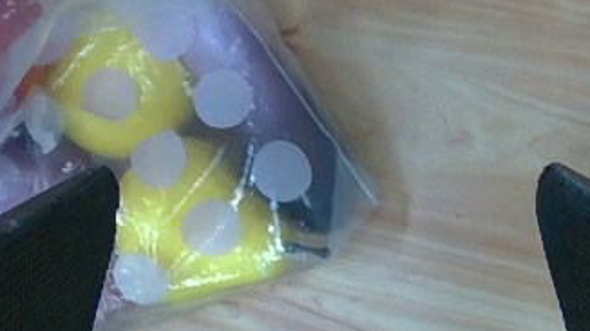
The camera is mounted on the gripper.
[request] In terms of the image's left and right, which way does the yellow fruit at [116, 96] go to reach the bag at [4, 15]?
[reply] left
[request] Judging by the image, which way, down or up, should the yellow fruit at [116, 96] go to reach the bag at [4, 15]?
[reply] up
